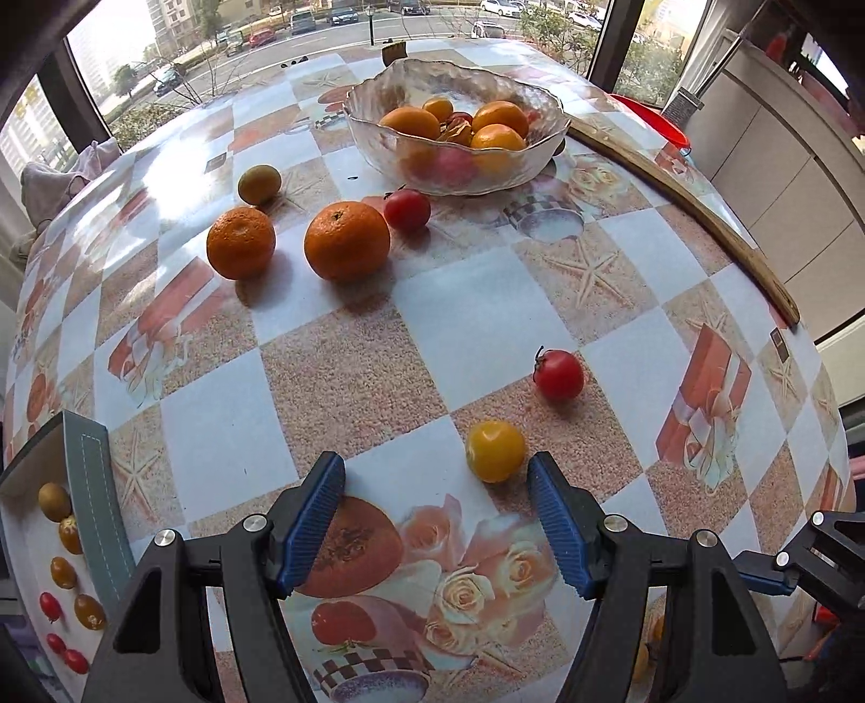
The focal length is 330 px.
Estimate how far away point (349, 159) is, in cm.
18.3
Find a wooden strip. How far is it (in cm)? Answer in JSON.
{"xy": [697, 211], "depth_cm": 17.4}
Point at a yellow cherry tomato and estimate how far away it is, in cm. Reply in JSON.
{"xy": [495, 450], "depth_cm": 11.1}
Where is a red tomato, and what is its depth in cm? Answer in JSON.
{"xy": [406, 210], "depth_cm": 14.6}
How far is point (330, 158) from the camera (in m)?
0.18
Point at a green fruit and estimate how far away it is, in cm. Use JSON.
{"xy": [259, 185], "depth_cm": 15.5}
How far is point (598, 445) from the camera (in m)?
0.13
